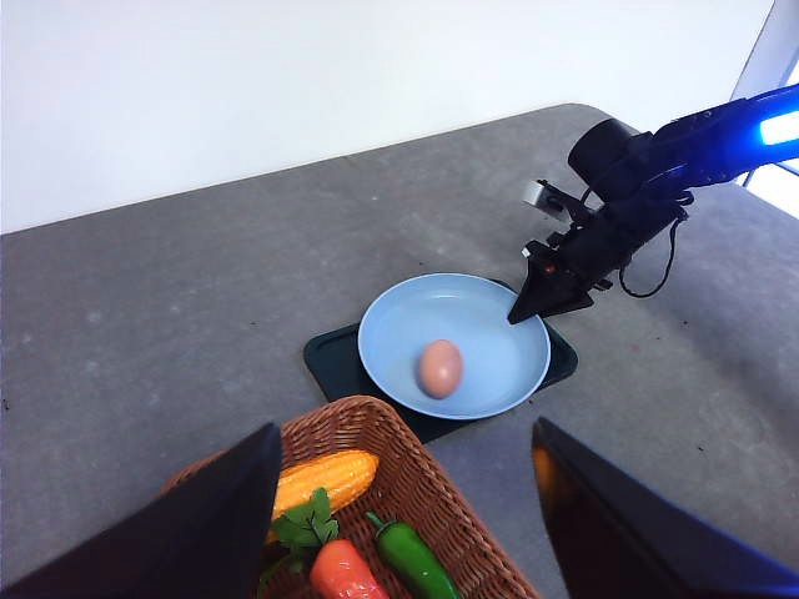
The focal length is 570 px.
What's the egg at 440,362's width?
45 mm
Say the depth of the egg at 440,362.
584 mm
